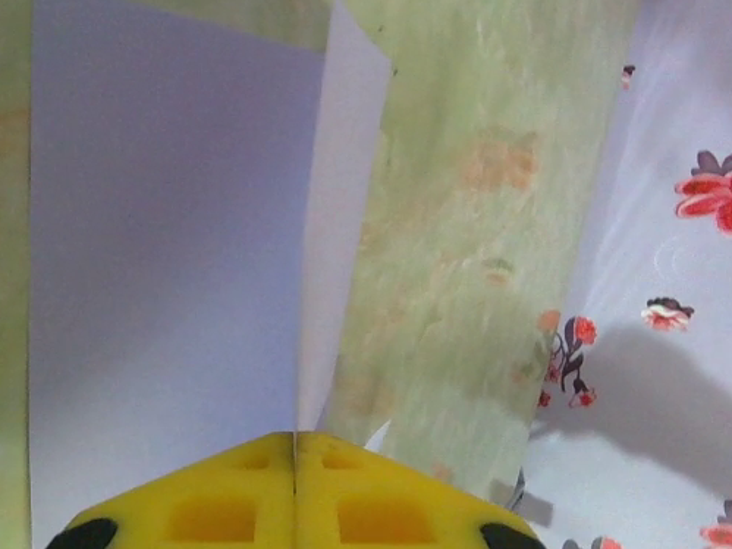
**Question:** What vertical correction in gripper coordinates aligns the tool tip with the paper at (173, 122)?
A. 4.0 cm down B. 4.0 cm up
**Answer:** B

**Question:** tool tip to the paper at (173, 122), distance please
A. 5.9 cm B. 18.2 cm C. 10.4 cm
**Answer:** A

